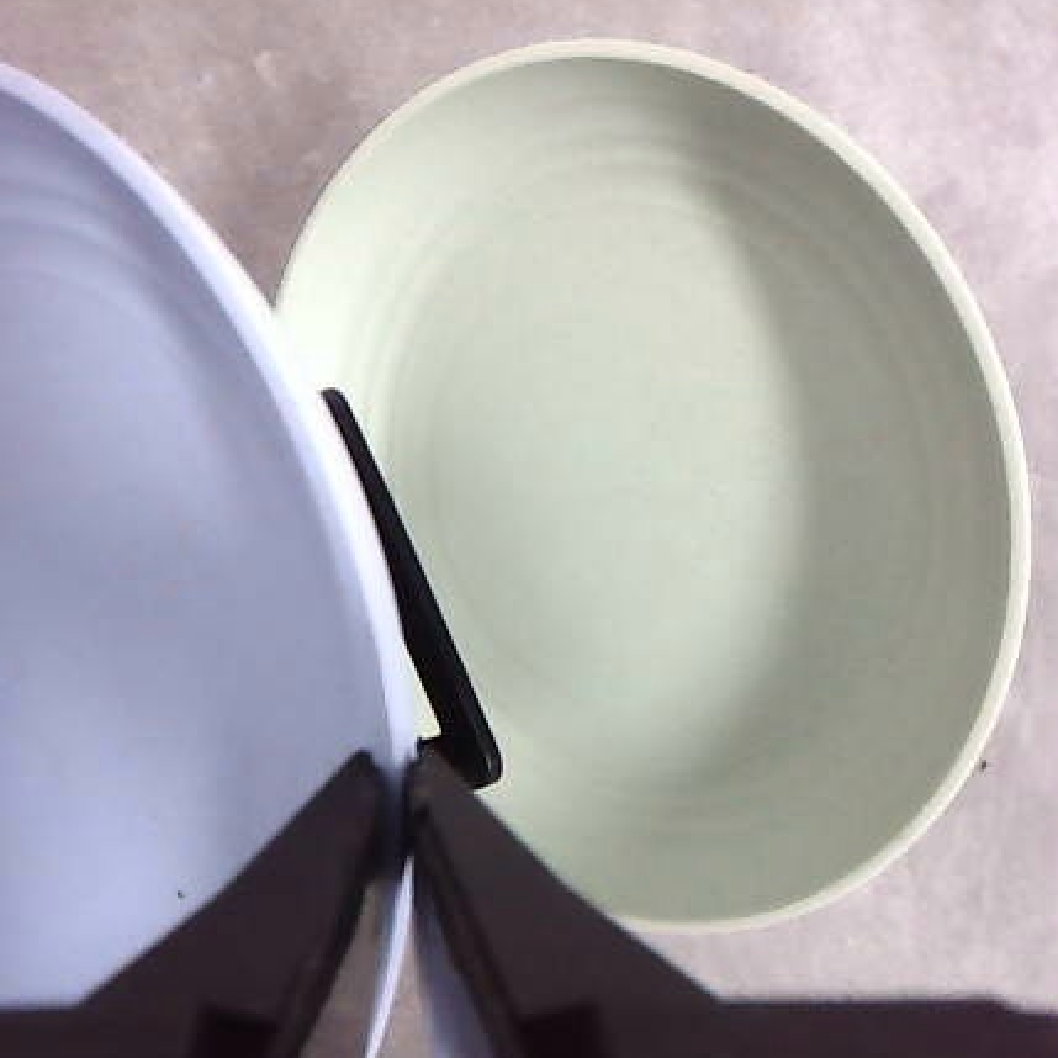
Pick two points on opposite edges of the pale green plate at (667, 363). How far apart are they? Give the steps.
Actual size ~ 18.1 cm
Opposite edges: (520, 53), (868, 873)
Size in pixels = sqrt((868 - 520)**2 + (873 - 53)**2) = 891 px
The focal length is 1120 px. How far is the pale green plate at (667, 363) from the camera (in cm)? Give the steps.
Depth = focal length * actual size / size in pixels = 1120 * 18.1 / 891 = 22.8 cm
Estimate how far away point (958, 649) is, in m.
0.20
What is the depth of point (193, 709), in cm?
16.0
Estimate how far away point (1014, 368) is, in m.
0.52
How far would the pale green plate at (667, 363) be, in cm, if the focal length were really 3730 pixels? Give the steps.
Depth = focal length * actual size / size in pixels = 3730 * 18.1 / 891 = 75.8 cm
